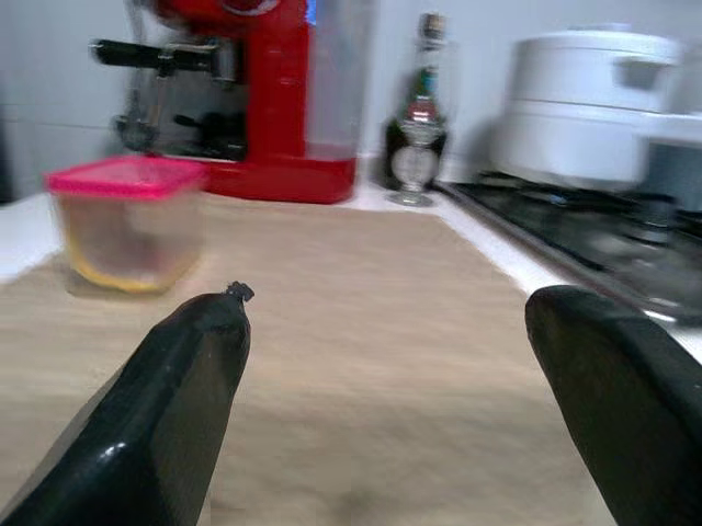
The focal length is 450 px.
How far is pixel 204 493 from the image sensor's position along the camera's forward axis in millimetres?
75

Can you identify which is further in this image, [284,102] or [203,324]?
[284,102]

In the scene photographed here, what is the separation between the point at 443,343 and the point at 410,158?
1.322 ft

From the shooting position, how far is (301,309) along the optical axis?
10.22 inches

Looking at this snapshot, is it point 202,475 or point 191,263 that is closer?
point 202,475

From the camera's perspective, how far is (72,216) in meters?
0.23

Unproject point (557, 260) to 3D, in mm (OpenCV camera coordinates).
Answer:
(172, -2, 372)

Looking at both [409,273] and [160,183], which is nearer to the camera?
[160,183]

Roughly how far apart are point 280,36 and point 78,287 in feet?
1.05

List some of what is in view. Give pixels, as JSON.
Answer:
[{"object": "pink-lidded clear plastic tub", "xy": [129, 221]}]

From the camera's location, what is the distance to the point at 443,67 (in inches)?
24.23

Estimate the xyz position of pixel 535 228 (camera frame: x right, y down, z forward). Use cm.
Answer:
(18.5, -3.4, 45.0)

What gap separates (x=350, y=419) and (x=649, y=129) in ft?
1.67

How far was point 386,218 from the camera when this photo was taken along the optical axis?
1.577ft

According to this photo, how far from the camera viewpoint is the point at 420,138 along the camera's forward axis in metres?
0.57

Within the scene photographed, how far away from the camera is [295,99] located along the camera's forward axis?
47.2 cm

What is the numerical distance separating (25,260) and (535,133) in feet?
1.71

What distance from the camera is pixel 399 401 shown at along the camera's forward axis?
8.05 inches
